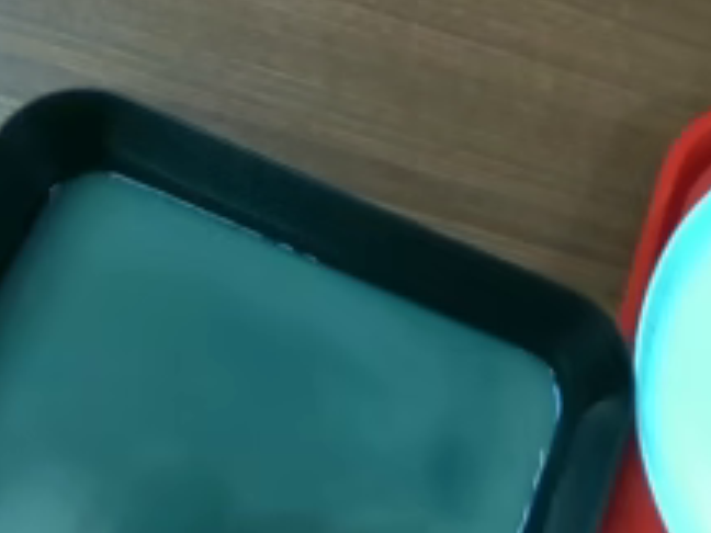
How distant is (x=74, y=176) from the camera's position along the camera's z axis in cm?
32.7

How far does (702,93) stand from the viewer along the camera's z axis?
14.55 inches

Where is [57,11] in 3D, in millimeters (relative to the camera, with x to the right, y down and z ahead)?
(-96, -83, 348)

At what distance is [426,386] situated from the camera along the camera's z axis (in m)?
0.323

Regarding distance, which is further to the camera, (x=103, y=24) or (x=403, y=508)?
(x=103, y=24)

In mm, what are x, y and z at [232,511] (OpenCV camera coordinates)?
(-34, 68, 305)

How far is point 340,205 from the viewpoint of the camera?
0.307 metres

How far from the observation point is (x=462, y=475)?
1.037 feet

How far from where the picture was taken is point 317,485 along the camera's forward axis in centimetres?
31.0

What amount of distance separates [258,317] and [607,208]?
121 millimetres

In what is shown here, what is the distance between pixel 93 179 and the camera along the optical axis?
32.9 centimetres

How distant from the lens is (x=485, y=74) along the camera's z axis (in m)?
0.361

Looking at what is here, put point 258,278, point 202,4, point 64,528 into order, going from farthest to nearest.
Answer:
point 202,4, point 258,278, point 64,528

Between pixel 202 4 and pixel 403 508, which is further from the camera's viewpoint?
pixel 202 4

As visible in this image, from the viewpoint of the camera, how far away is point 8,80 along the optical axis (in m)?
0.338

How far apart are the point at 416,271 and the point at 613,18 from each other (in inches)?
5.12

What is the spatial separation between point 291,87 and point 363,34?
3.2 cm

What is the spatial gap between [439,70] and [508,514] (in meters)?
0.147

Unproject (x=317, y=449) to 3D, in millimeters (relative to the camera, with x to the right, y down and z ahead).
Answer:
(-10, 52, 313)

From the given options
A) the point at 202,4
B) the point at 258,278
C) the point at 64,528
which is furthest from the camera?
the point at 202,4

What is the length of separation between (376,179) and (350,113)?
2.5cm

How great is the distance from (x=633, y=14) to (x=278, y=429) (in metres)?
0.194
